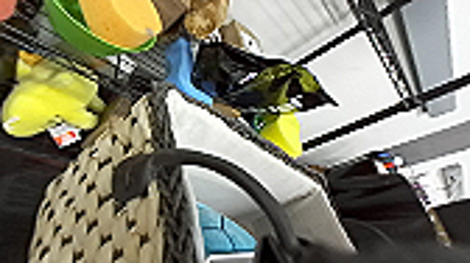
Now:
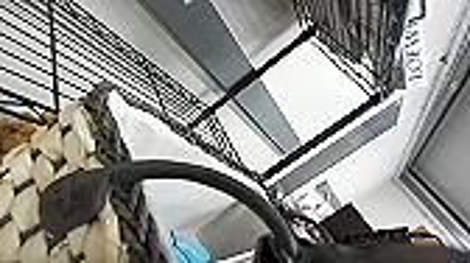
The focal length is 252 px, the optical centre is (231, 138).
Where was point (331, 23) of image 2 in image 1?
out of view
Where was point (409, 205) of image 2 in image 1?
out of view
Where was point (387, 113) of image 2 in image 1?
out of view
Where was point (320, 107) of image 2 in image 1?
out of view
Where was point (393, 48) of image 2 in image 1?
out of view
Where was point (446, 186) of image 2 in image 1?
out of view
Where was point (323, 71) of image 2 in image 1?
out of view
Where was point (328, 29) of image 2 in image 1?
out of view
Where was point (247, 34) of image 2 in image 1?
out of view
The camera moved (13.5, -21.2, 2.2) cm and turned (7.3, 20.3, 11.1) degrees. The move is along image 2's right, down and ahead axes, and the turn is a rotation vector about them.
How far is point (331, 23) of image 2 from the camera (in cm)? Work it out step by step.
Match in image 1: out of view, so can't triangulate
Depth by eye ≈ 65.7 cm
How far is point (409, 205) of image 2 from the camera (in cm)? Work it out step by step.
Match in image 1: out of view, so can't triangulate
Depth by eye ≈ 414.5 cm
